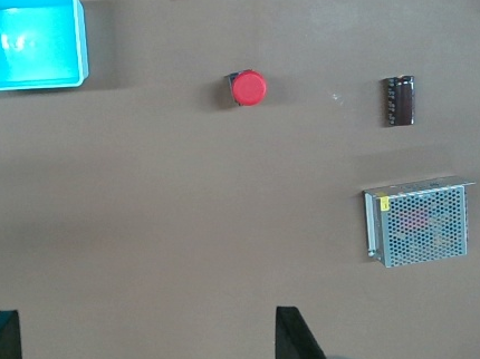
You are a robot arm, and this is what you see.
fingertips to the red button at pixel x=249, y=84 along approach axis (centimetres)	33.2
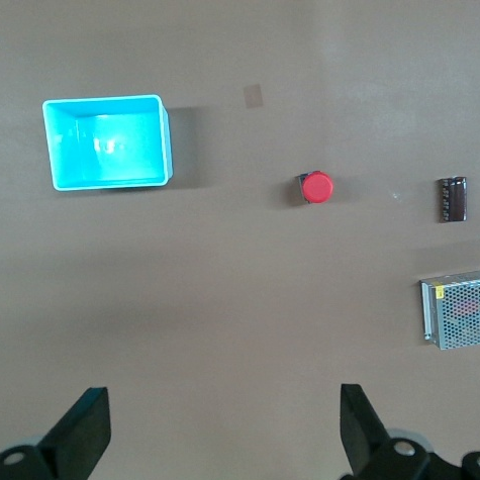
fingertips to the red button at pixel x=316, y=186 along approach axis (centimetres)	33.4
